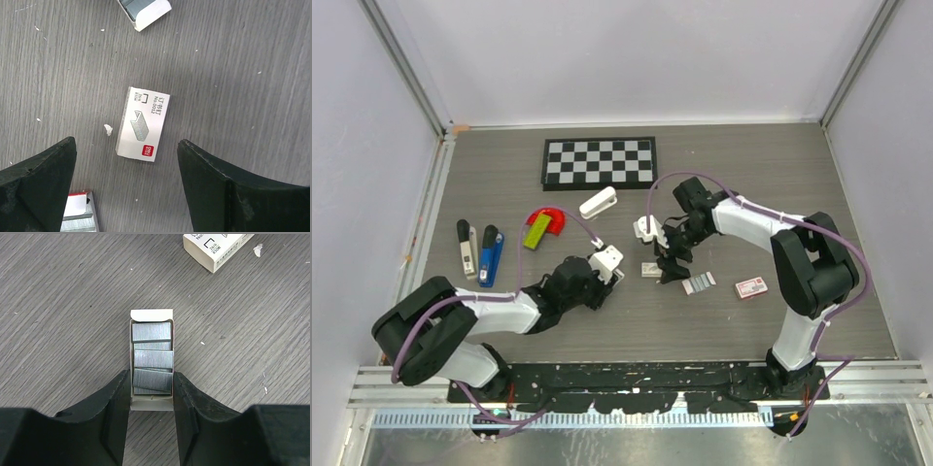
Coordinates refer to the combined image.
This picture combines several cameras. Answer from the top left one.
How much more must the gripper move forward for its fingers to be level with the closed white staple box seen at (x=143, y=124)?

17mm

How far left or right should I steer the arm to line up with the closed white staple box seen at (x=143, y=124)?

13mm right

